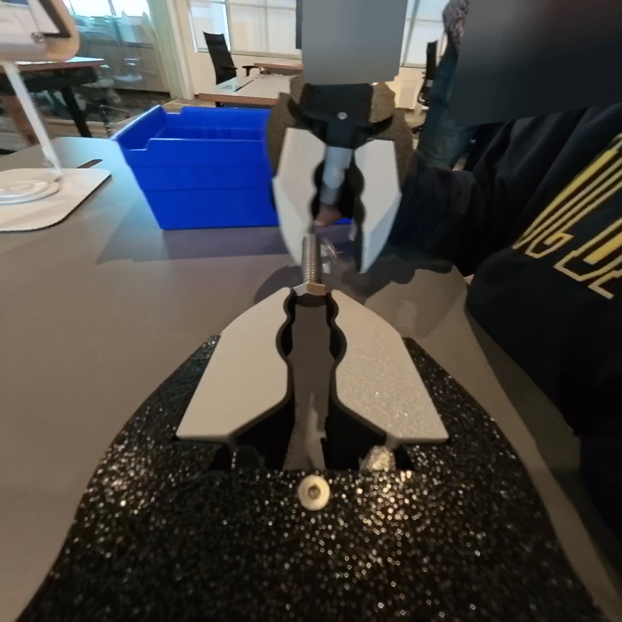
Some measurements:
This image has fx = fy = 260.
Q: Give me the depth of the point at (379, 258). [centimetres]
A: 32.2 cm.
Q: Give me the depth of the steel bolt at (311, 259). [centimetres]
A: 13.0 cm.
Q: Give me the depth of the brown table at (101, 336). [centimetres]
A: 21.3 cm.
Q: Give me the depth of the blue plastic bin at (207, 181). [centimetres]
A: 29.9 cm.
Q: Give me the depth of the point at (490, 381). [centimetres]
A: 20.5 cm.
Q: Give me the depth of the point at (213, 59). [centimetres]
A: 303.1 cm.
